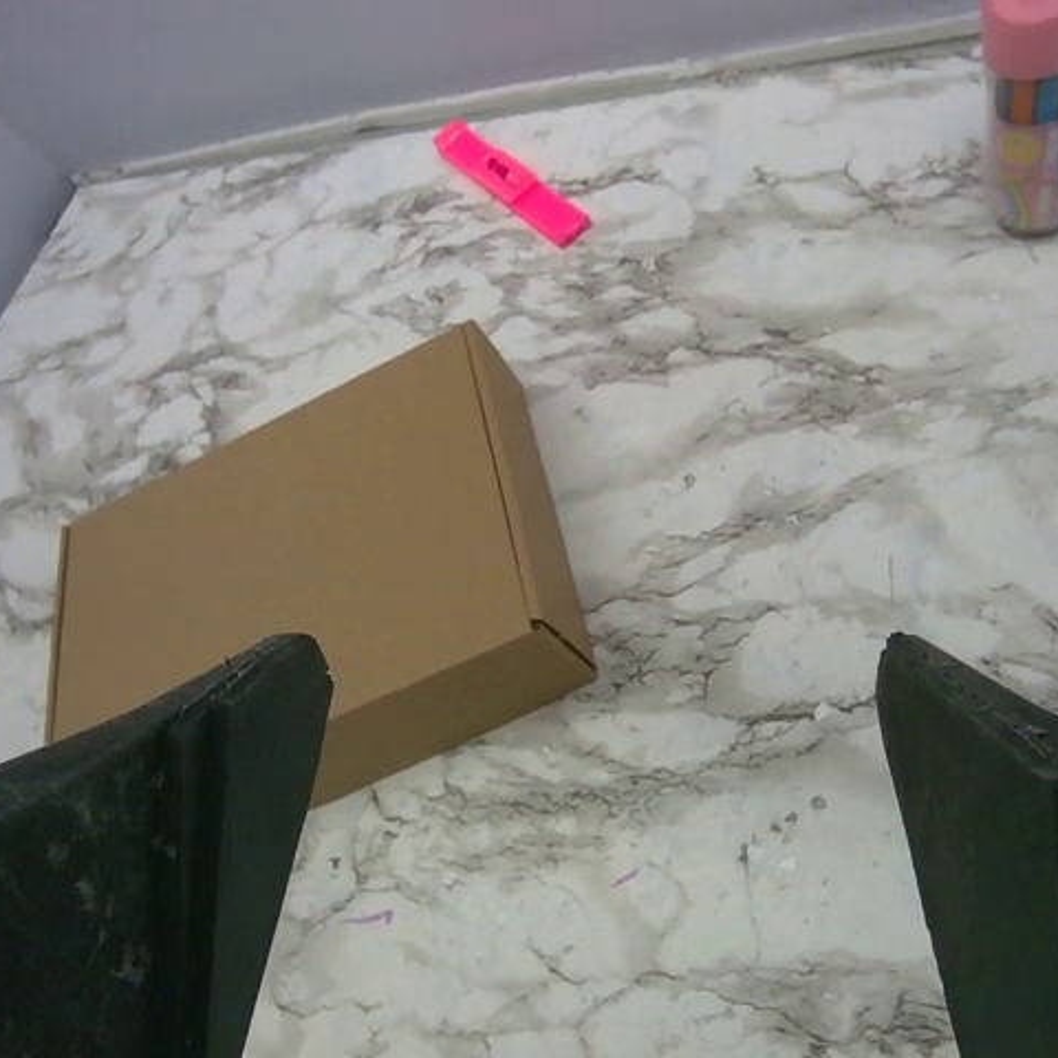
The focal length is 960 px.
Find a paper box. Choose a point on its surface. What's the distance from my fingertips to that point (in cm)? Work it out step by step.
Where the fingertips would meet: pixel (598, 656), depth ≈ 14.9 cm
Paper box: pixel (311, 554), depth ≈ 44.7 cm
Forward = object depth − fingertip depth = 44.7 − 14.9 = 29.8 cm
Right of the fingertips ≈ -14.4 cm
Down from the fingertips ≈ -1.0 cm
Straight-line distance = √(forward² + right² + down²) = √(29.8² + (-14.4)² + (-1.0)²) = 33.1 cm
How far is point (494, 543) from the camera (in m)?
0.412
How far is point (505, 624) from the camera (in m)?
0.392
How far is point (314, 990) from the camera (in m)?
0.415
